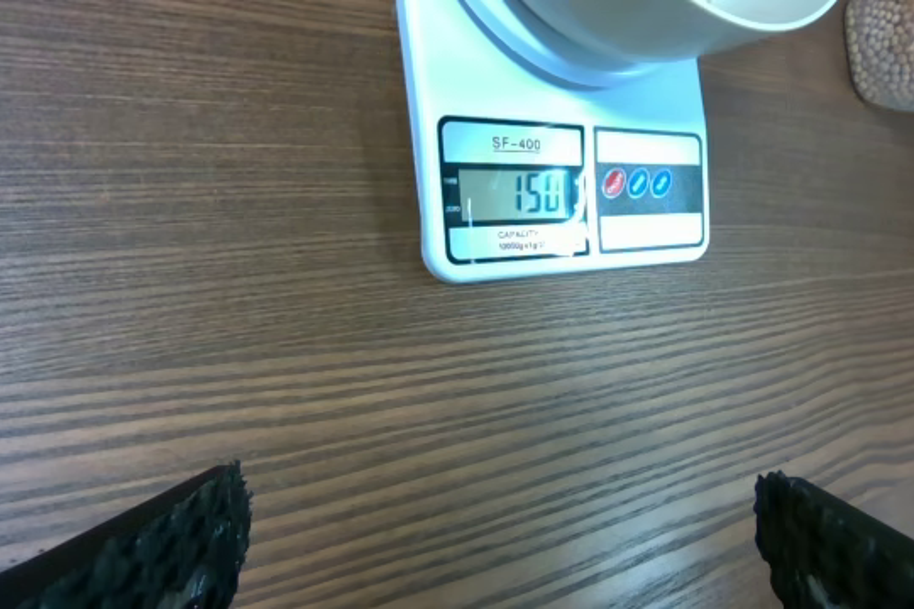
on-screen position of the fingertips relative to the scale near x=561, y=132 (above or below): Below.
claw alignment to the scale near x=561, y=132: Right by 1.9cm / up by 3.6cm.
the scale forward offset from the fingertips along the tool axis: 16.7cm.
